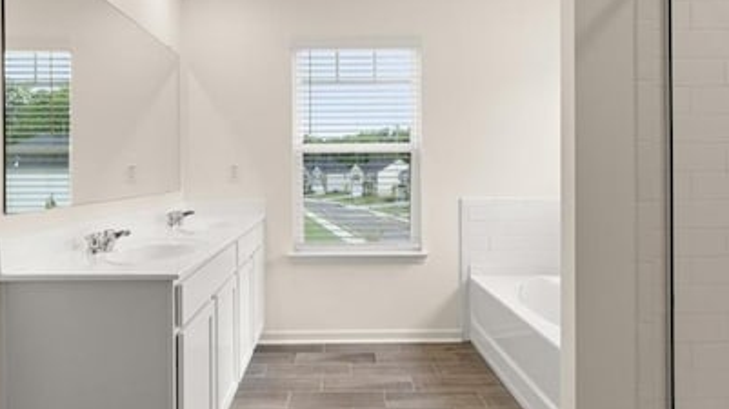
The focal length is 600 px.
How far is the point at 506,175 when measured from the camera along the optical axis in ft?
13.8

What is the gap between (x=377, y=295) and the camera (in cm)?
419

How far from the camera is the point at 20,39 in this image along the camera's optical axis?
202 cm

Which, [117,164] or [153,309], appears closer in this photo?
[153,309]

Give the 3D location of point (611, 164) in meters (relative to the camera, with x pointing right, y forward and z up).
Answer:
(0.85, 2.09, 0.14)

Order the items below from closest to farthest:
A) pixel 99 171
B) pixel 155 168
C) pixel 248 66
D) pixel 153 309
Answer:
pixel 153 309 < pixel 99 171 < pixel 155 168 < pixel 248 66

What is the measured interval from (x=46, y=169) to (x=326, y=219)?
2.25 metres

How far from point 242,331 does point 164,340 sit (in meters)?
1.35

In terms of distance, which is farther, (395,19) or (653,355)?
(395,19)

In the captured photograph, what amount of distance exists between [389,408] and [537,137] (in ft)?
7.14

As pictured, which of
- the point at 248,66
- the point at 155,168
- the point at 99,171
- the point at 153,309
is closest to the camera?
the point at 153,309

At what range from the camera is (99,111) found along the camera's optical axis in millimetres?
2656

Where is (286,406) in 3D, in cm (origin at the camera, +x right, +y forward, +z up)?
(-39, 305, -101)

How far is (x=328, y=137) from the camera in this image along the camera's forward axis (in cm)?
420

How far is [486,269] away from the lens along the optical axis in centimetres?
419

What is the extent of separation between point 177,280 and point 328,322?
237cm

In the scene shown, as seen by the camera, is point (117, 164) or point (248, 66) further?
point (248, 66)

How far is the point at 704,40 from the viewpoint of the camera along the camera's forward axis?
6.24ft

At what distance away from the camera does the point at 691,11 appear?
1.94 m

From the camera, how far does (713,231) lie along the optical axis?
75.5 inches

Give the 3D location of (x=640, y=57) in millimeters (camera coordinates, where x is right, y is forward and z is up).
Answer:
(946, 2070, 507)

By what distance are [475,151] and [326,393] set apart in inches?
75.9

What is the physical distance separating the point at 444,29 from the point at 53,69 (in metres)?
2.65
